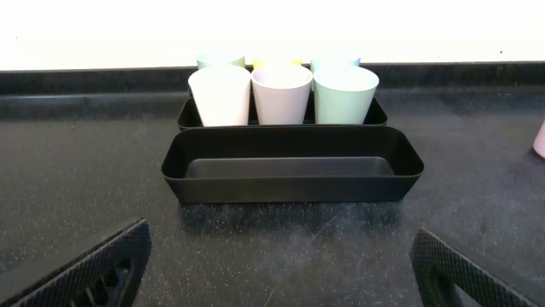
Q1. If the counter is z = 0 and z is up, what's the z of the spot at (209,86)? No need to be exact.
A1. Roughly 3 inches

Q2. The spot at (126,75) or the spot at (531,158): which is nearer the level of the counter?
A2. The spot at (531,158)

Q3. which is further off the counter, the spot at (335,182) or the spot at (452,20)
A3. The spot at (452,20)

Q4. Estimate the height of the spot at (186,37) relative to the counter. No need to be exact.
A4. Roughly 4 inches

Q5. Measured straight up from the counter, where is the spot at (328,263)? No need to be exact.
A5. Roughly 0 inches

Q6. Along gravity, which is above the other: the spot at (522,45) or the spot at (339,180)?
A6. The spot at (522,45)

